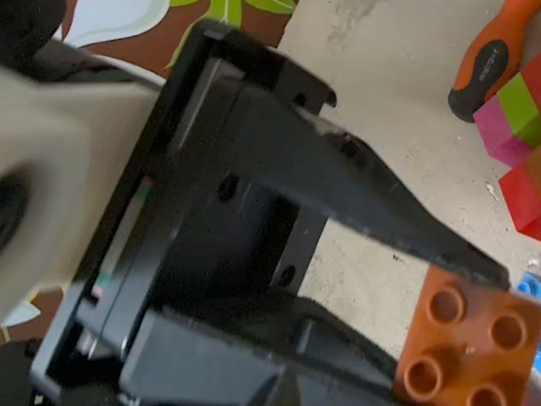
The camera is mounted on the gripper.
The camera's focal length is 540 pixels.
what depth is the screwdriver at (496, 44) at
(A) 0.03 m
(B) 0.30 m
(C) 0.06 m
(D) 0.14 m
B
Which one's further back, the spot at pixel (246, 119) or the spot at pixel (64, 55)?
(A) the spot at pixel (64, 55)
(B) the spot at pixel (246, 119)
A
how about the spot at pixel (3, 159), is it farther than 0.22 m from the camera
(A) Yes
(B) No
B
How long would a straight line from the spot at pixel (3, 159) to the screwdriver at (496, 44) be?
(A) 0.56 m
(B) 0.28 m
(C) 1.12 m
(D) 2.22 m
B
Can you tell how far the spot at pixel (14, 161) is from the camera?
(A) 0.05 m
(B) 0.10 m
B
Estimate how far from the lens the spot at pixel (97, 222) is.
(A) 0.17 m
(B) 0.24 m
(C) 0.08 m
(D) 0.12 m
A
